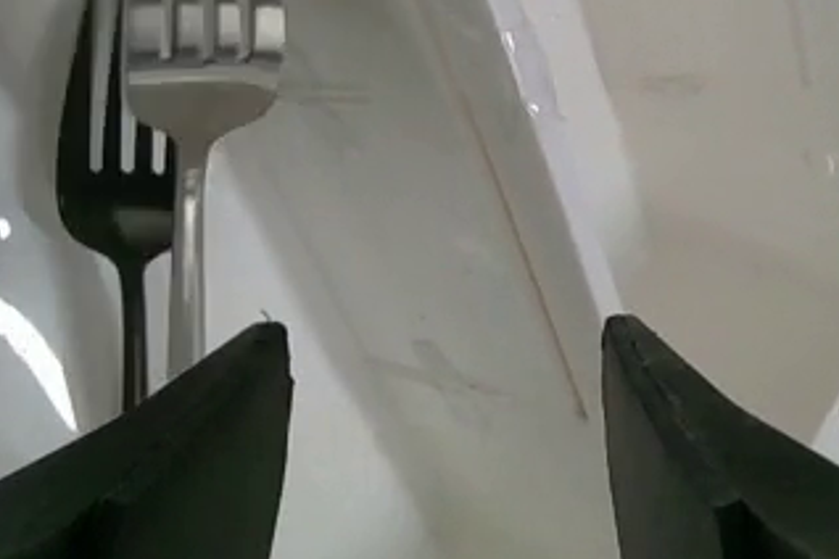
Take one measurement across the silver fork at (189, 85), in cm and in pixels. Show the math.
Actual size ≈ 2.7 cm
Edges: (127, 85), (278, 85)
Apparent size = 278 - 127 = 151 px
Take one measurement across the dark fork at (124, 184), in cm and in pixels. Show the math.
Actual size ≈ 2.3 cm
Edges: (56, 184), (175, 184)
Apparent size = 175 - 56 = 119 px
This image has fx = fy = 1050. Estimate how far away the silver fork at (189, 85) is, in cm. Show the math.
Depth = focal length · actual size / apparent size = 1050 · 2.7 / 151 = 18.8 cm
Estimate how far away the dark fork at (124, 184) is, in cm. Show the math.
Depth = focal length · actual size / apparent size = 1050 · 2.3 / 119 = 20.3 cm
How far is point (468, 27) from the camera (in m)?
0.181
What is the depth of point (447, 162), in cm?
20.8
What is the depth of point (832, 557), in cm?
6.2
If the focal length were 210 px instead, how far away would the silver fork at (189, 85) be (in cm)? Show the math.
Depth = focal length · actual size / apparent size = 210 · 2.7 / 151 = 3.8 cm
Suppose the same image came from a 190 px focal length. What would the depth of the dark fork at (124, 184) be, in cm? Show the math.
Depth = focal length · actual size / apparent size = 190 · 2.3 / 119 = 3.7 cm
